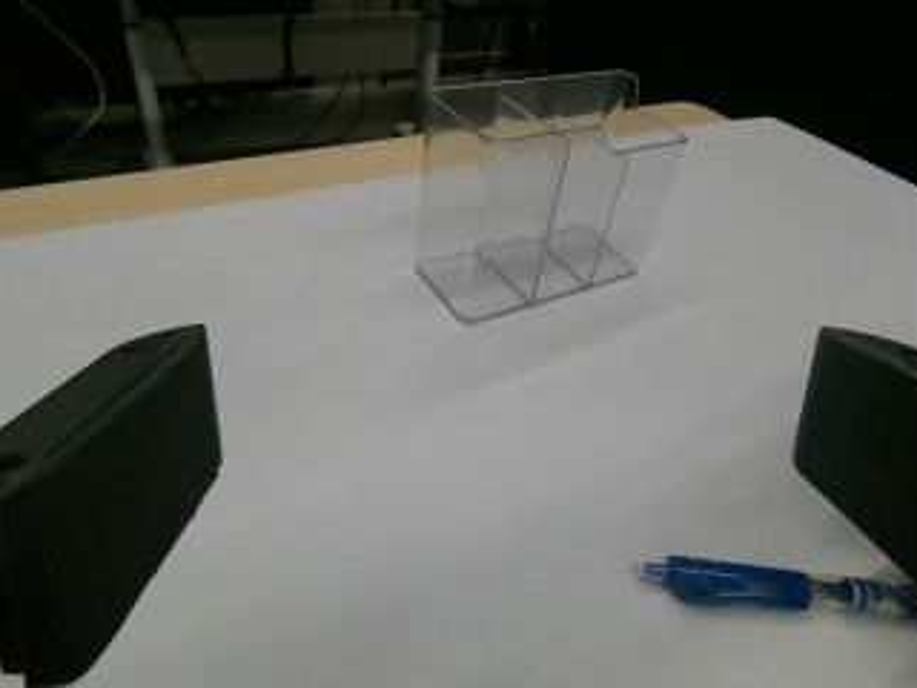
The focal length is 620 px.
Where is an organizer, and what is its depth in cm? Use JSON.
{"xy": [548, 196], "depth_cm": 29.5}
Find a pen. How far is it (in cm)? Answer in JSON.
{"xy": [778, 589], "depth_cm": 22.4}
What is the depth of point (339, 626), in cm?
20.5
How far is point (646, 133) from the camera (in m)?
0.34
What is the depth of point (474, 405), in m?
0.28
